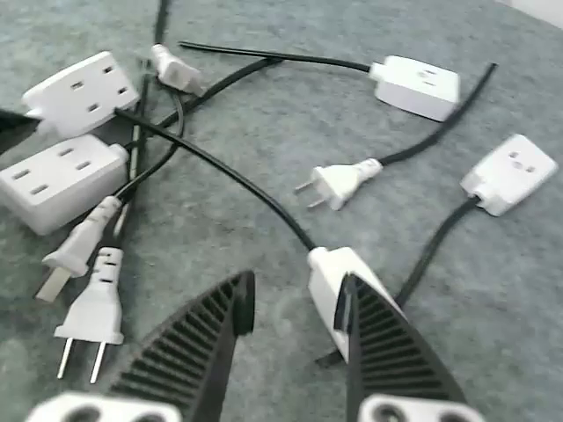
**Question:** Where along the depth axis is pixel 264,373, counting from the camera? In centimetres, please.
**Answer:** 16.6 cm

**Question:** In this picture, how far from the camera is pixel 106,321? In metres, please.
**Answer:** 0.157 m

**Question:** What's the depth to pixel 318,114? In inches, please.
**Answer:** 9.8 in

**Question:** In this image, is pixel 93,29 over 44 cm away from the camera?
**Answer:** No

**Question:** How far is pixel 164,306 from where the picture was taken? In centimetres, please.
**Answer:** 17.4 cm

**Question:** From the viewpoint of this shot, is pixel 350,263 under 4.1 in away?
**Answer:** No

